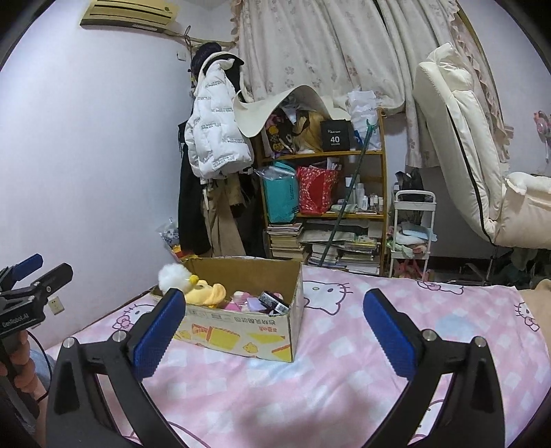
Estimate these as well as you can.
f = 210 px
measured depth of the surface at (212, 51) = 104.0 cm
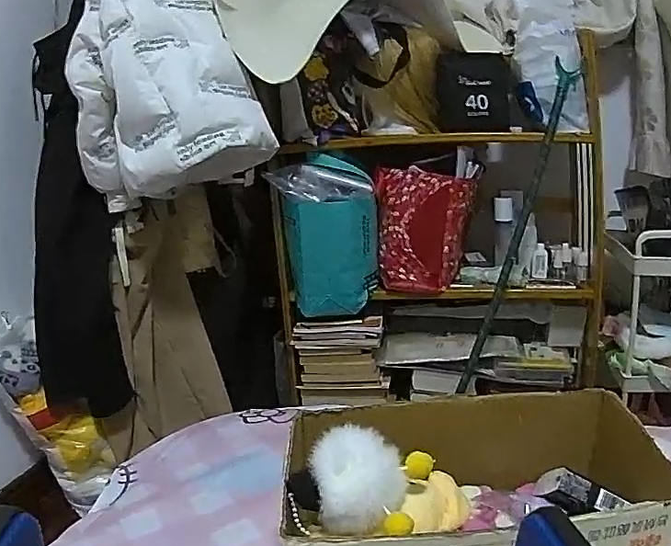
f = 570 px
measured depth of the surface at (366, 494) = 27.2 cm
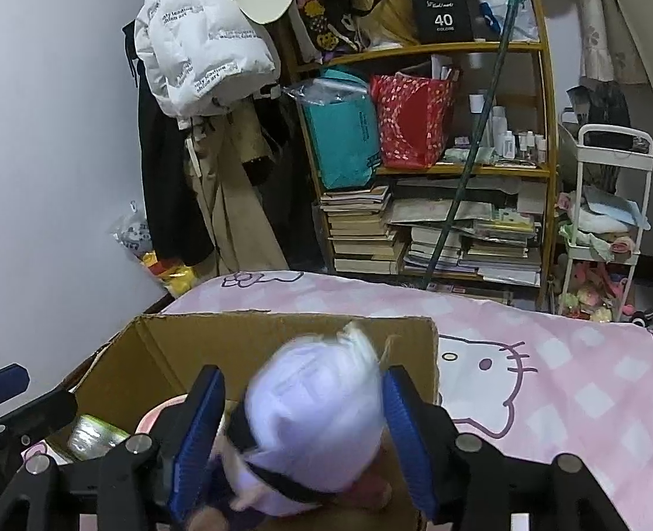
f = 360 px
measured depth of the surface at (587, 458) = 20.0 cm
